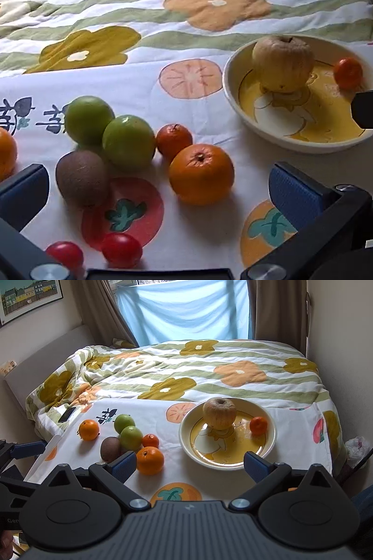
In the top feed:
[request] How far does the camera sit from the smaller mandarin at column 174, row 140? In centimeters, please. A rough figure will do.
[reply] The camera is 36 centimeters from the smaller mandarin at column 174, row 140.
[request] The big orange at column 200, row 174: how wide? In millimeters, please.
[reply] Best guess: 58 millimeters.
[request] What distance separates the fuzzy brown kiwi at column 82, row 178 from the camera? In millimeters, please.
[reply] Roughly 319 millimeters from the viewpoint.
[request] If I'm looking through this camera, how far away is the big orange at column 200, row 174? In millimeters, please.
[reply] Roughly 303 millimeters.
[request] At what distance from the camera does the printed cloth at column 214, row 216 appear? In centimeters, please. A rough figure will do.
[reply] Estimated at 31 centimeters.
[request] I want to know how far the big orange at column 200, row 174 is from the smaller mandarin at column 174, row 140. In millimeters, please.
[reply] The distance is about 60 millimeters.
